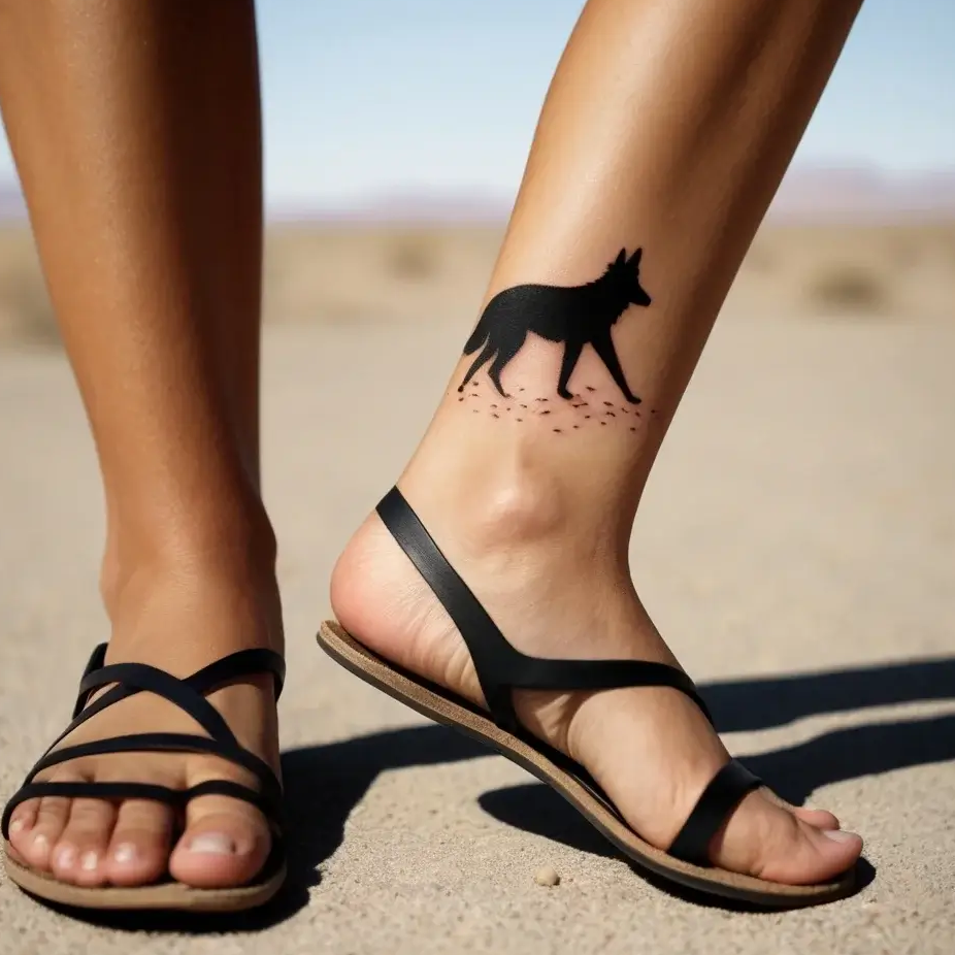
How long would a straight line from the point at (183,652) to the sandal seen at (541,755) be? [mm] The segment joining the point at (183,652) and the sandal seen at (541,755) has a length of 153 millimetres.
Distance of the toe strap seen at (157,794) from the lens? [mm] The distance from the camera to the toe strap seen at (157,794) is 681 millimetres.
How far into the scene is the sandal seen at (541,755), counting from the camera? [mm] The sandal seen at (541,755) has a depth from the camera of 717 millimetres.
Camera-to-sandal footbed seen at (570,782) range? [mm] Seen from the camera, the sandal footbed seen at (570,782) lies at a depth of 708 millimetres.
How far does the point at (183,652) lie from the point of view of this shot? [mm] The distance from the camera to the point at (183,652) is 734 millimetres.
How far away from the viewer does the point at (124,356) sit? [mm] The distance from the camera to the point at (124,356) comes out to 759 millimetres.
